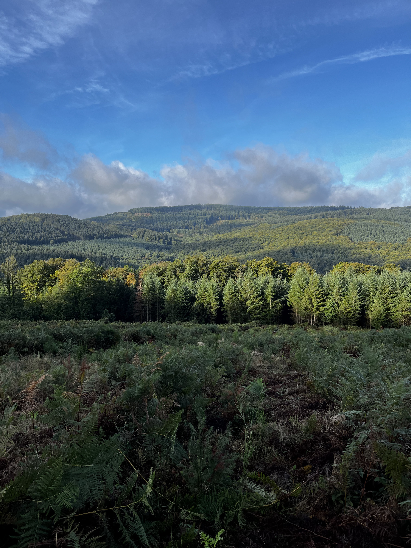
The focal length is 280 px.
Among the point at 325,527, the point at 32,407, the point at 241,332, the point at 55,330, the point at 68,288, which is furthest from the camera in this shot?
the point at 68,288

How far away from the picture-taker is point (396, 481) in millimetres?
2109

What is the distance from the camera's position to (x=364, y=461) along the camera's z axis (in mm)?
2504

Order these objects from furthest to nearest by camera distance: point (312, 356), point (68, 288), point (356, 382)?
1. point (68, 288)
2. point (312, 356)
3. point (356, 382)

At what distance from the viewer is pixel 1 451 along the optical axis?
2.25 m

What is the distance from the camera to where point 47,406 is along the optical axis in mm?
3137

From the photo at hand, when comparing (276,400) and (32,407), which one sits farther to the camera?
(276,400)

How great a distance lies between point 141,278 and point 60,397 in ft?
213

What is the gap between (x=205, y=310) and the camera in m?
53.6

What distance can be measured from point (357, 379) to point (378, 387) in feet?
1.88

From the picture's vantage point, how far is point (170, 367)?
169 inches

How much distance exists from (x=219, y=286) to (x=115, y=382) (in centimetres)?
5470

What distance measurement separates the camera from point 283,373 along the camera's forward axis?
6.32 m

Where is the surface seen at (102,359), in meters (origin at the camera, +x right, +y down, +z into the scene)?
(-1.90, 1.58, 5.13)

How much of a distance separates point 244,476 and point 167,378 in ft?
6.02

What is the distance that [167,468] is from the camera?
2.46 meters

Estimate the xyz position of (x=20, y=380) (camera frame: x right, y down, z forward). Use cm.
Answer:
(-282, 161, 424)

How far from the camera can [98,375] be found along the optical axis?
155 inches

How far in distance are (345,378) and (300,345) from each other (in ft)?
15.8

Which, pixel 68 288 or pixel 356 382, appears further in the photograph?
pixel 68 288

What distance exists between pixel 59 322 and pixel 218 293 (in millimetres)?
39163

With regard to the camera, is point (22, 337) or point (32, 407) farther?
point (22, 337)

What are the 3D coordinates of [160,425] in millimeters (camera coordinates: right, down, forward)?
(-456, 1536, 2830)
